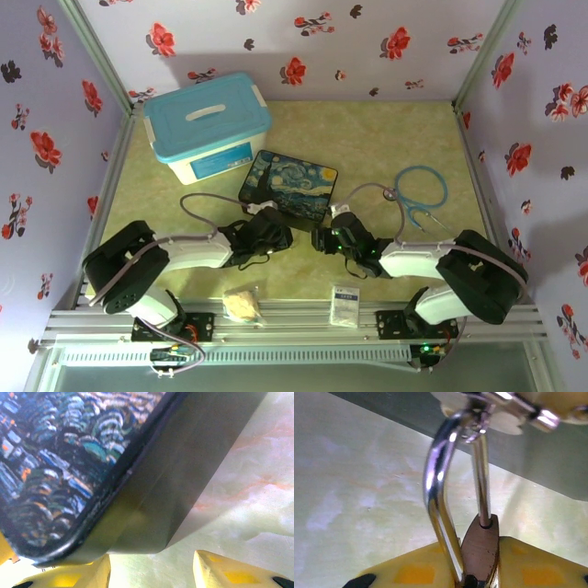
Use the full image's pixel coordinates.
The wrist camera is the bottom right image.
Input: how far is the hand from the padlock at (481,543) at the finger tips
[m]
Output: 0.018 meters
